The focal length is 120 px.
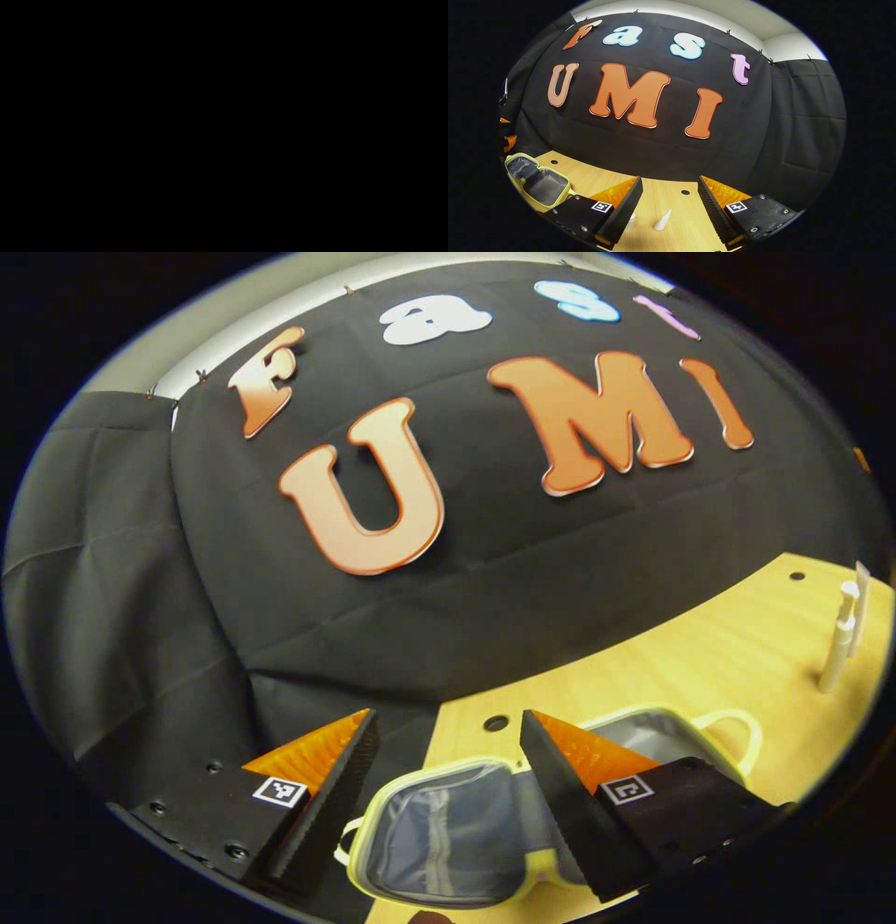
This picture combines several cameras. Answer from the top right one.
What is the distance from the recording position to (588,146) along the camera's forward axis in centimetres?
54.8

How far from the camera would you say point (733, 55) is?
23.34 inches

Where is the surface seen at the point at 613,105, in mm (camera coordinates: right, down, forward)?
(-287, -114, 521)

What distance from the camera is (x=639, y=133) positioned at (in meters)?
0.58

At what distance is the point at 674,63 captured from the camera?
53.8 cm

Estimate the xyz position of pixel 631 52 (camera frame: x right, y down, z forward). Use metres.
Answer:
(-0.212, -0.444, 0.485)

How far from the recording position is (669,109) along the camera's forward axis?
57.8 cm

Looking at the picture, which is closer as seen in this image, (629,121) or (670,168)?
(629,121)

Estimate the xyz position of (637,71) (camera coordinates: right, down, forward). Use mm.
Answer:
(-170, -304, 511)

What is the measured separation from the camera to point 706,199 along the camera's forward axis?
0.321ft

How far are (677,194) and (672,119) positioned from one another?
47.4cm

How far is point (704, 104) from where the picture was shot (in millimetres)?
612

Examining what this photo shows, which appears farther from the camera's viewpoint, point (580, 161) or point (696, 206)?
point (580, 161)

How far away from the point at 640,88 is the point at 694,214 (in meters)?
0.74

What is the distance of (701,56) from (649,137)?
596 millimetres

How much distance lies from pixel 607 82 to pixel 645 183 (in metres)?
0.67

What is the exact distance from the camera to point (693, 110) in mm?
606

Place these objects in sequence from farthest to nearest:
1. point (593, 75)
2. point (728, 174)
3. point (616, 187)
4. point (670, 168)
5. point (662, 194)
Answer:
point (728, 174) → point (670, 168) → point (662, 194) → point (593, 75) → point (616, 187)

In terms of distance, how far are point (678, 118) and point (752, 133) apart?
0.58 m

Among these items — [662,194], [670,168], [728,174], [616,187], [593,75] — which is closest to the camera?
[616,187]

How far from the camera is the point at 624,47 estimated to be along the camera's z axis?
471mm

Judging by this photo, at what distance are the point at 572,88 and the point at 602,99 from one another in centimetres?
23.4

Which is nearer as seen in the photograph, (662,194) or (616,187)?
(616,187)
